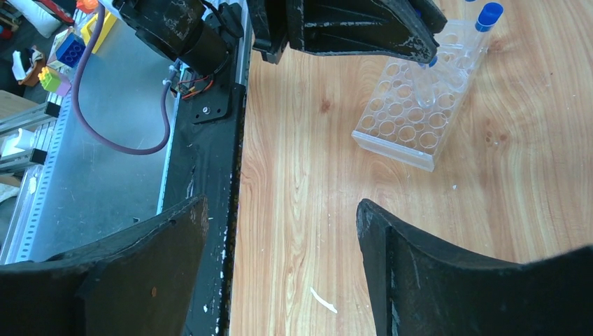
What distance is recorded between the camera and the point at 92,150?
0.560m

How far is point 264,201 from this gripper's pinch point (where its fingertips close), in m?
0.206

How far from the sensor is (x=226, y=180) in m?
0.387

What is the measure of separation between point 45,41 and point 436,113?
4.316m

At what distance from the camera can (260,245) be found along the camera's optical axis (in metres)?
0.338

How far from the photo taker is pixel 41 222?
1.882 feet

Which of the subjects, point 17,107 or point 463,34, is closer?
point 463,34

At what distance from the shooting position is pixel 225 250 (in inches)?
14.17

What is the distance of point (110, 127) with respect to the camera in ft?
1.814

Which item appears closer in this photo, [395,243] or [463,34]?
[395,243]

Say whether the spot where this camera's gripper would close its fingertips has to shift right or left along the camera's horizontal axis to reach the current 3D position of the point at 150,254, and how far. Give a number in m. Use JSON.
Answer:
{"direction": "left", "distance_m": 0.037}

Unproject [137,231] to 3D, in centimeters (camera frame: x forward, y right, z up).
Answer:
(9.6, -5.0, -2.1)

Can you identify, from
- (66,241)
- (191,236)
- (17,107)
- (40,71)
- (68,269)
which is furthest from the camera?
(40,71)

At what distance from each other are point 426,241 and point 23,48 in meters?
4.902

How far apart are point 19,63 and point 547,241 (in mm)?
4539

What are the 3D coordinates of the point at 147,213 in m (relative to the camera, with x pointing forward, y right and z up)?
(0.436, -0.213, -0.069)

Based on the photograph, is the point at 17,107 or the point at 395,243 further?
the point at 17,107

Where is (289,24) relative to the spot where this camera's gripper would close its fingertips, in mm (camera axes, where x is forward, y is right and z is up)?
(21, 4, 99)

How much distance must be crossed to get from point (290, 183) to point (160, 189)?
0.215 m

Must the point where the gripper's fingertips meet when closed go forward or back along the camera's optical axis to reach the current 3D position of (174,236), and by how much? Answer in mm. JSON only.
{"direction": "back", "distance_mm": 42}

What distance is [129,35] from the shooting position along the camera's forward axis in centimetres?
62.1

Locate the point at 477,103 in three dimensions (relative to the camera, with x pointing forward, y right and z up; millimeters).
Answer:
(274, 170, 57)

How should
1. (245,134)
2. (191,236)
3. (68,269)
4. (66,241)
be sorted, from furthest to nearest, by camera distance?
(66,241)
(245,134)
(191,236)
(68,269)

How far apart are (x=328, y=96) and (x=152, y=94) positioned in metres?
0.334

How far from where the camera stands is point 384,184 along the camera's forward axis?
0.962 ft

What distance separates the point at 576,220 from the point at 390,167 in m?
0.142

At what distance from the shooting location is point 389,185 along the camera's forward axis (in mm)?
291
